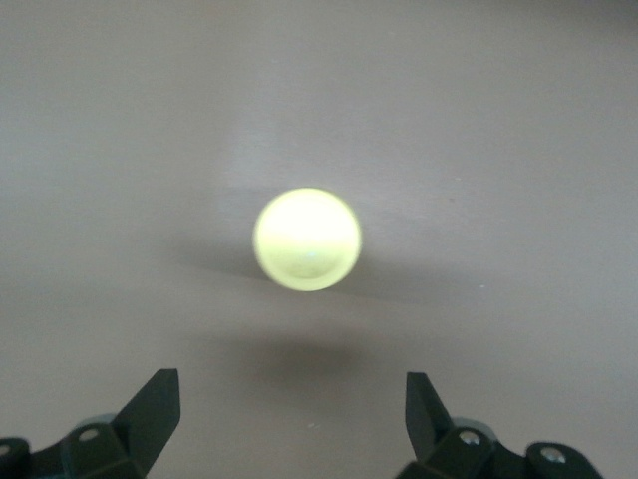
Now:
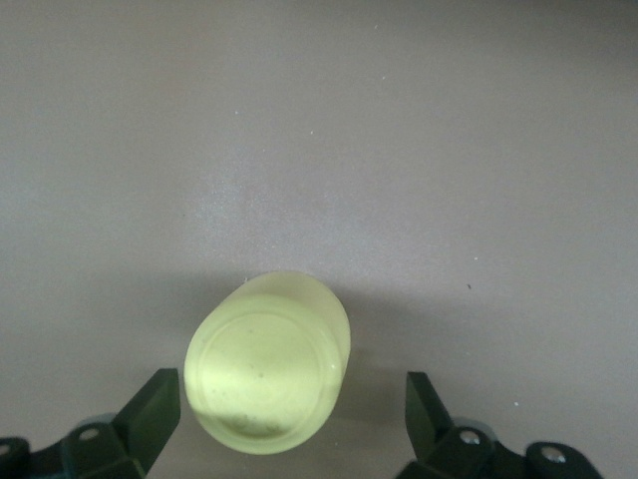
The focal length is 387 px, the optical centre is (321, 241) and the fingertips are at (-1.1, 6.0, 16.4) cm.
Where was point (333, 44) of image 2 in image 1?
[353, 4]
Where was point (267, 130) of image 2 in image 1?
[299, 76]
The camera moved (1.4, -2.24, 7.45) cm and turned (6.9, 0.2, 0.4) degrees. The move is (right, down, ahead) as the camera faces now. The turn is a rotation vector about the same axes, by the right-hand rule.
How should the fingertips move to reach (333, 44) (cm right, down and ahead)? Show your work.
Match in image 1: (353, 4)
Lens distortion: small, but there's too little parallax to triangulate reliably
Depth by eye ≈ 23.0 cm
Right of the camera = (x - centre x) * depth / focal length = (333 - 321) * 23.0 / 387 = 0.7 cm
Down from the camera = (y - centre y) * depth / focal length = (44 - 241) * 23.0 / 387 = -11.7 cm
Offset = (right, down, depth) - fingertips = (0.7, -11.7, 23.0) - (-1.1, 6.0, 16.4) = (1.8, -17.7, 6.6) cm
Between the fingers? no
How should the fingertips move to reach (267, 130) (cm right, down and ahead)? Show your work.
Match in image 1: (299, 76)
Lens distortion: small
Without the rotation = (299, 76) rotated by (-6.9, -0.2, -0.4) degrees = (298, 129)
Shift in x = 298 - 267 = 31 px
Pixels from centre = 298 - 321 = -23 px
Depth = (focal length * move right - pixels from centre * move ahead) / shift = (387 * 1.4 - (-23) * 7.45) / 31 = (541.8 - (-171.35)) / 31 = 713.15 / 31 = 23.0 cm
Right of the camera = (x - centre x) * depth / focal length = (267 - 321) * 23.0 / 387 = -3.2 cm
Down from the camera = (y - centre y) * depth / focal length = (130 - 241) * 23.0 / 387 = -6.6 cm
Offset = (right, down, depth) - fingertips = (-3.2, -6.6, 23.0) - (-1.1, 6.0, 16.4) = (-2.1, -12.6, 6.6) cm
Between the fingers? no
